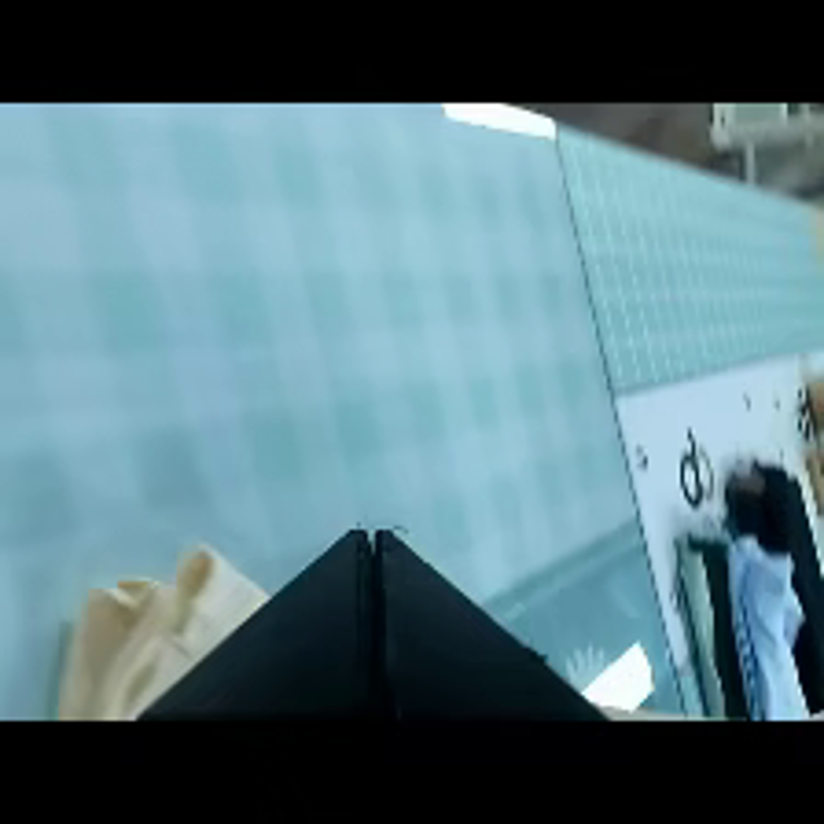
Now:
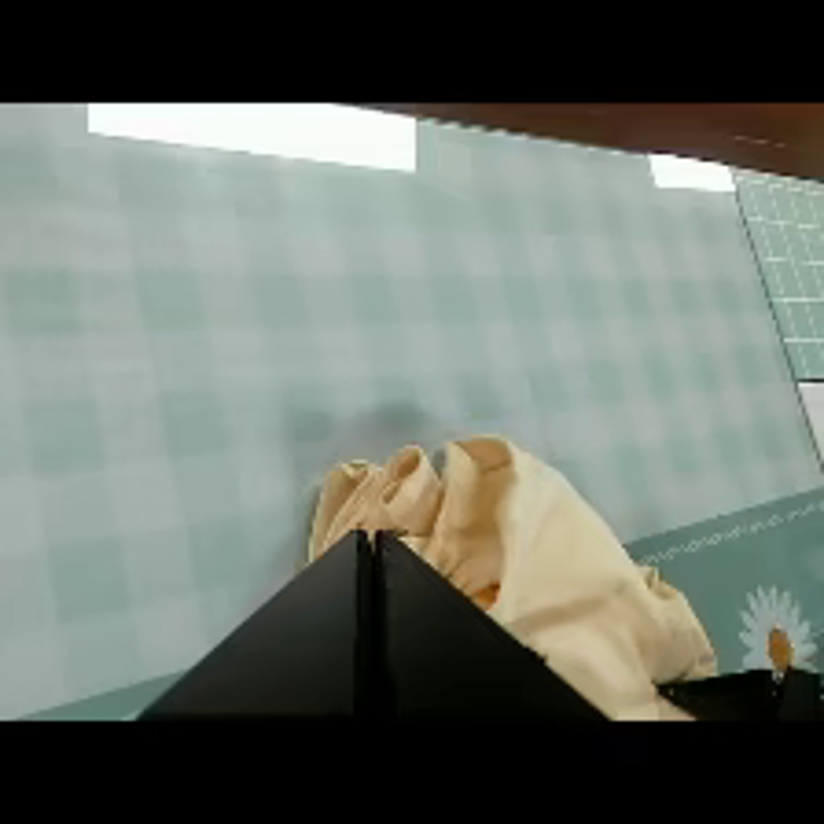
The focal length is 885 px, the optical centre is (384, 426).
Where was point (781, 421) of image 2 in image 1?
[597, 444]
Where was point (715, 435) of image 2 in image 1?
[532, 470]
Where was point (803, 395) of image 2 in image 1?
[619, 411]
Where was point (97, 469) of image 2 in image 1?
out of view
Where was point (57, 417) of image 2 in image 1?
out of view
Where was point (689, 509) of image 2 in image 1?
[503, 566]
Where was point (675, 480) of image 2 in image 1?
[488, 532]
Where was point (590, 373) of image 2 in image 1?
[395, 406]
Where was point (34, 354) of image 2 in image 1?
out of view
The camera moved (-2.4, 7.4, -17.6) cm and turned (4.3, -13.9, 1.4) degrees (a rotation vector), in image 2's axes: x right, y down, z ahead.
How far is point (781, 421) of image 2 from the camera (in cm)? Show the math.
In image 1: (597, 444)
Lens distortion: small
Corrected for the turn = (597, 444) rotated by (-4.3, 13.9, -1.4) degrees = (846, 507)
Disparity in y = 507 - 421 = 86 px
Pixels from centre = 507 - 426 = 81 px
Depth = (focal length · move down - pixels from centre · move ahead) / disparity = (885 · 7.4 - 81 · (-17.6)) / 86 = (6549 - (-1425.6)) / 86 = 7974.6 / 86 = 92.7 cm
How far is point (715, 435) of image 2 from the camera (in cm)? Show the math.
In image 1: (532, 470)
Lens distortion: small
Corrected for the turn = (532, 470) rotated by (-4.3, 13.9, -1.4) degrees = (771, 536)
Disparity in y = 536 - 435 = 101 px
Pixels from centre = 536 - 426 = 110 px
Depth = (focal length · move down - pixels from centre · move ahead) / disparity = (885 · 7.4 - 110 · (-17.6)) / 101 = (6549 - (-1936)) / 101 = 8485 / 101 = 84.0 cm
